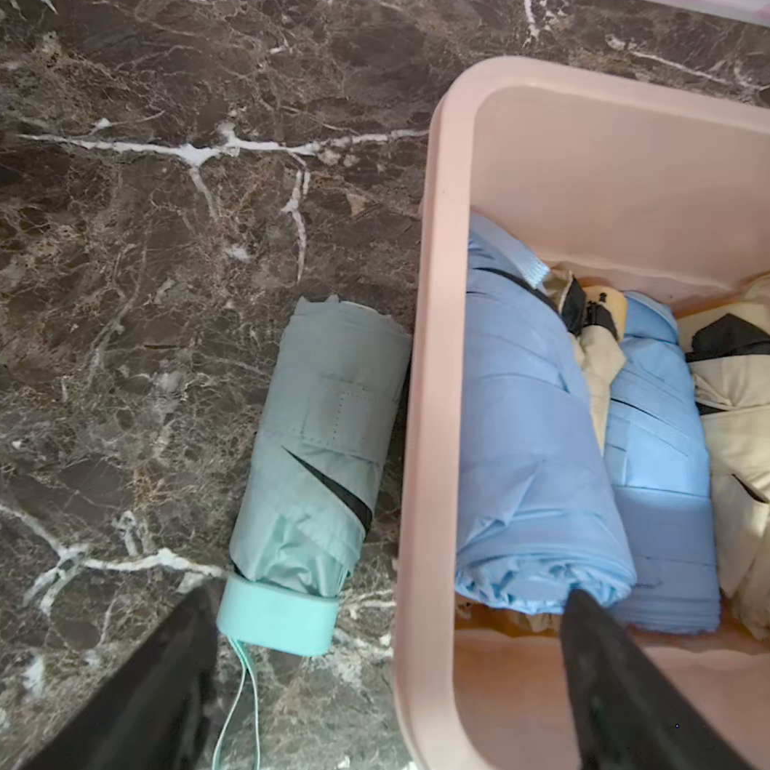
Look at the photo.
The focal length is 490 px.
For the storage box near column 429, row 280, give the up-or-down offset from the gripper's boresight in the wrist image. 0.036 m up.
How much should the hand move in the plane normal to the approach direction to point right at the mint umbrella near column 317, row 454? 0.033 m left; 0.064 m down.
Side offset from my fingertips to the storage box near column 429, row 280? 0.013 m right.
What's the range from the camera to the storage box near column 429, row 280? About 0.147 m.
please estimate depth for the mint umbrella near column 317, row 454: About 0.233 m.
